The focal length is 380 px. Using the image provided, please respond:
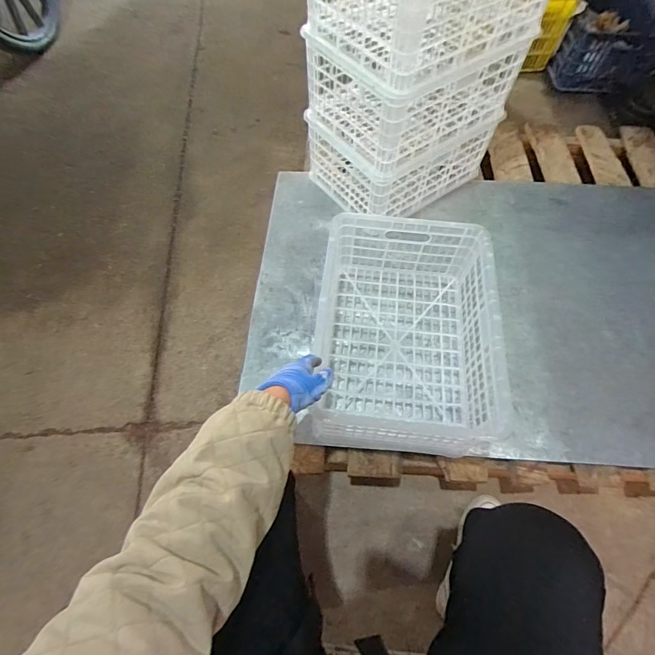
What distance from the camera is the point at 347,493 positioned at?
0.808 meters

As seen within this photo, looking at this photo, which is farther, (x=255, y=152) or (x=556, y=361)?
(x=255, y=152)

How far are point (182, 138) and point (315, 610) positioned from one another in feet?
4.417

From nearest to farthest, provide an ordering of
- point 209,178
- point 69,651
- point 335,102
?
1. point 69,651
2. point 335,102
3. point 209,178

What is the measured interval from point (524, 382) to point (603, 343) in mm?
225

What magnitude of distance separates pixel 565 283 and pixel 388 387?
51.7 cm

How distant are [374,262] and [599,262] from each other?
1.847 feet

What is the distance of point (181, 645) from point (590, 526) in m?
0.810

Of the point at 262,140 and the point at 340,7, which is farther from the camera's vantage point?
the point at 262,140

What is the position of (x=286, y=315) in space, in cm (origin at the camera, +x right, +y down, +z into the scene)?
(-9.2, -2.8, 85.8)

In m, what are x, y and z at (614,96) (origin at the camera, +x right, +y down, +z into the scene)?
(1.069, -0.860, 1.420)

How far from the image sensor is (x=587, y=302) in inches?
34.80

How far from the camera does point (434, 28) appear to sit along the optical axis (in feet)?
1.974

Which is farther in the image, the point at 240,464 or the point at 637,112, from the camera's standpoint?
the point at 637,112

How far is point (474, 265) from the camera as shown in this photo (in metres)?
0.774

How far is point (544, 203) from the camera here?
101.8 centimetres

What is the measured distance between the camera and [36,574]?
0.734 metres

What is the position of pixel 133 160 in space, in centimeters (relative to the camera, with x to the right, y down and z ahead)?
(-61.8, -53.3, 121.6)

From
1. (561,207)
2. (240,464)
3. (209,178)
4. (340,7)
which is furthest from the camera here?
(209,178)

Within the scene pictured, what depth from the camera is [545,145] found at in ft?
3.782

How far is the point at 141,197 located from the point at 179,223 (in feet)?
0.628

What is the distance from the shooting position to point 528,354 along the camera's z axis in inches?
32.21

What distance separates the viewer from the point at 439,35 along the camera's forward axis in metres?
0.616
